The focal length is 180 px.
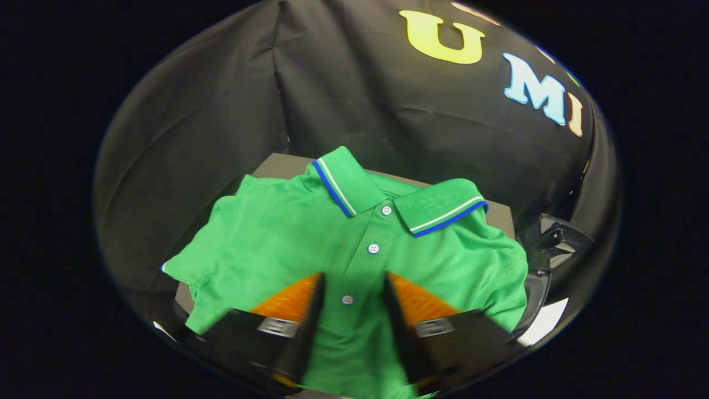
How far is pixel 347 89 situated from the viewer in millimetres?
531

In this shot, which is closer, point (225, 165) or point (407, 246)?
point (407, 246)

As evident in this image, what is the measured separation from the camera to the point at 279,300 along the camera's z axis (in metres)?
0.09

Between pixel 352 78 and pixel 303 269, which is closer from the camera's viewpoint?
pixel 303 269

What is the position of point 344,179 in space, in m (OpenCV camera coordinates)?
(-0.017, -0.036, 0.204)

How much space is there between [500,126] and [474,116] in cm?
12.9

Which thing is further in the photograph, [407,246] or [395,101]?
[395,101]

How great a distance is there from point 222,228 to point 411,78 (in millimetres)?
710

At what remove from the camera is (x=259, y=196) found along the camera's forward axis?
211 mm

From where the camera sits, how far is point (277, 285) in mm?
143

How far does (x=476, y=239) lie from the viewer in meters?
0.16

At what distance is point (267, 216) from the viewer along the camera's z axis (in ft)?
0.64

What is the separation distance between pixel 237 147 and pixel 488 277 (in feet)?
2.47

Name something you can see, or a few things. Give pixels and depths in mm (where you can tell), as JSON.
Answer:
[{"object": "dark washing machine", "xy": [554, 244]}, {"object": "grey table", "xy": [280, 165], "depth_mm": 284}, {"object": "green polo shirt", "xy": [287, 238], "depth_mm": 179}, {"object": "lowest button", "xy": [347, 300], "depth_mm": 136}]

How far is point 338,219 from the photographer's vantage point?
19.9 cm

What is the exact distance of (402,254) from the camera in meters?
0.17

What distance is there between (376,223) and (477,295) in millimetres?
134

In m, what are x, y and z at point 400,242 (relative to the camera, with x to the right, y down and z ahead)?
(0.041, 0.041, 0.176)
